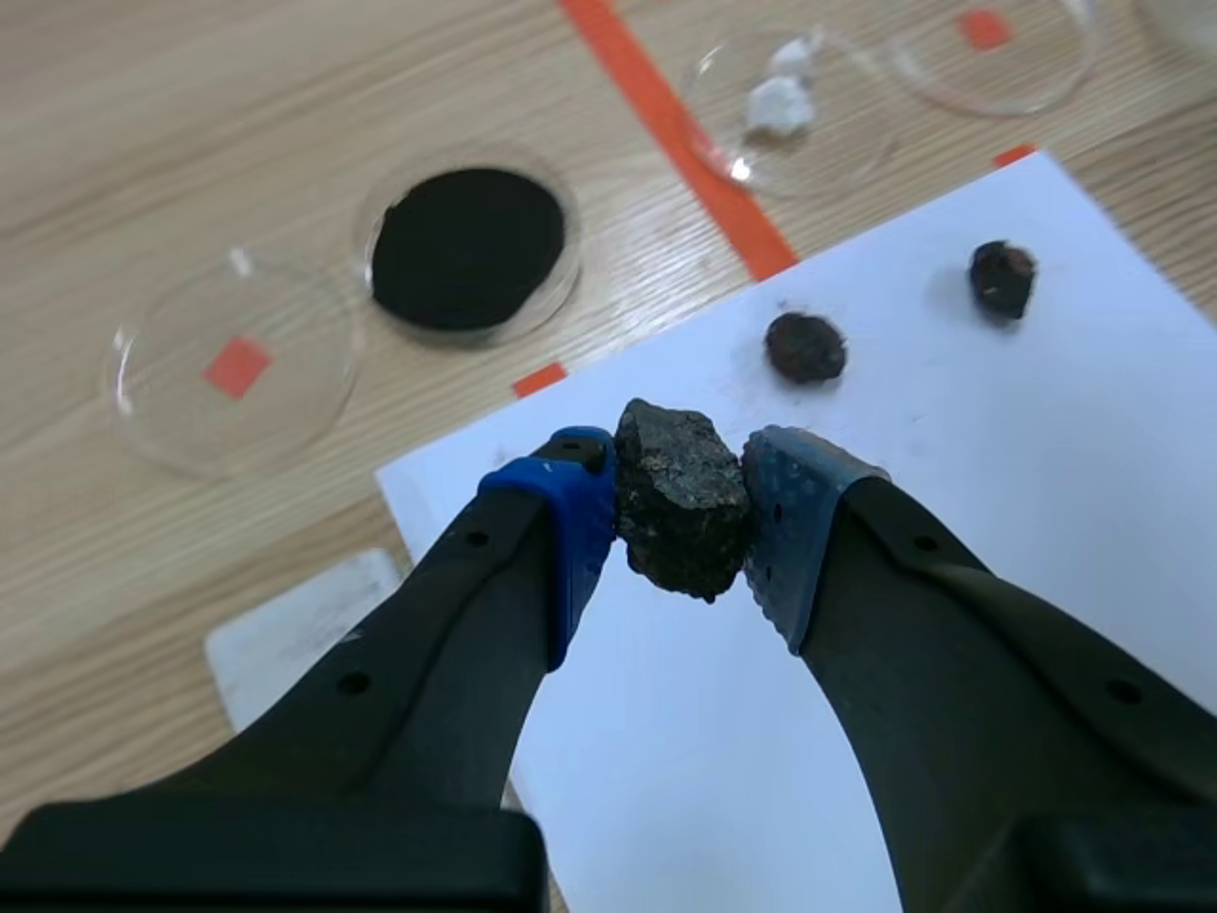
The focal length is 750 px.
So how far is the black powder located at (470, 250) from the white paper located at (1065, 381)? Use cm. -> 23.0 cm
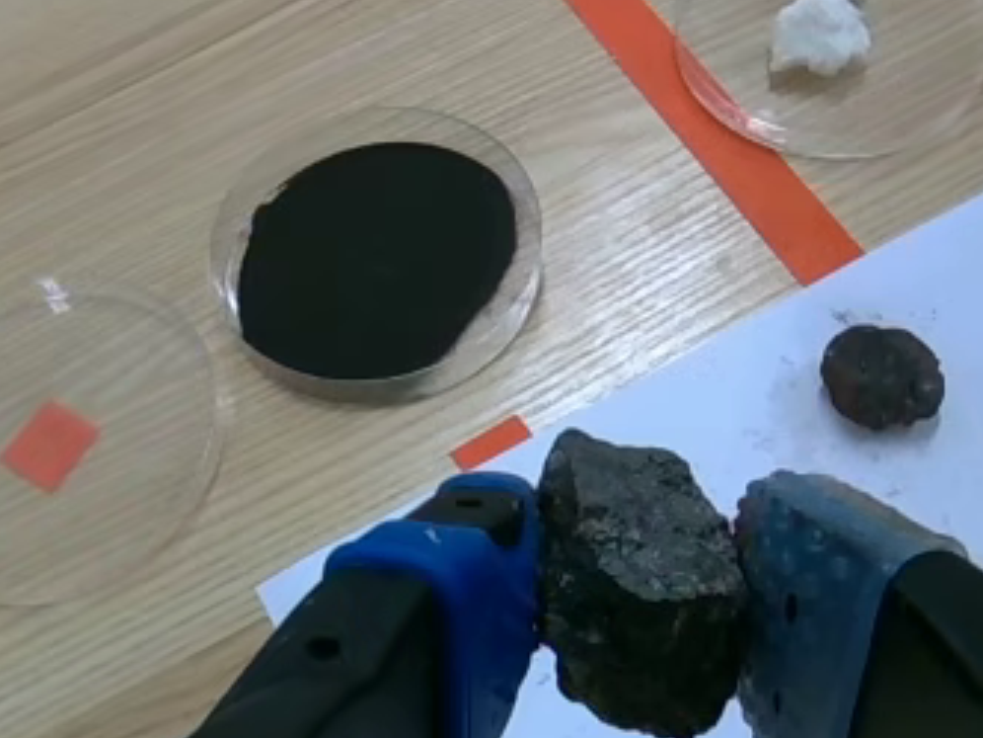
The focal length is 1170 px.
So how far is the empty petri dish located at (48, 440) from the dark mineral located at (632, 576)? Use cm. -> 22.4 cm
